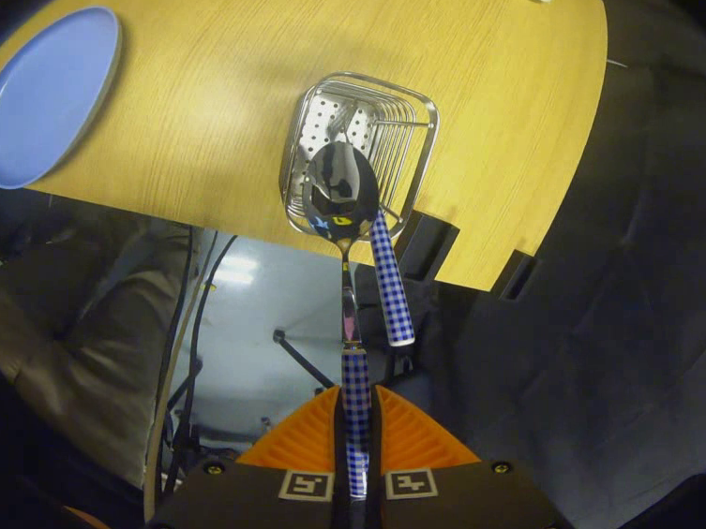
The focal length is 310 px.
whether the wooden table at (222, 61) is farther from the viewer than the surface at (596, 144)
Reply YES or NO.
NO

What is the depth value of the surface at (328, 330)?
128.6 cm

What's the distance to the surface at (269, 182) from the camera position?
25.8 cm

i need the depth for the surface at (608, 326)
49.7 cm

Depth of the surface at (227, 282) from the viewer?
105.4 cm

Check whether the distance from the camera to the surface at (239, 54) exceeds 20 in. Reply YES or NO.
NO

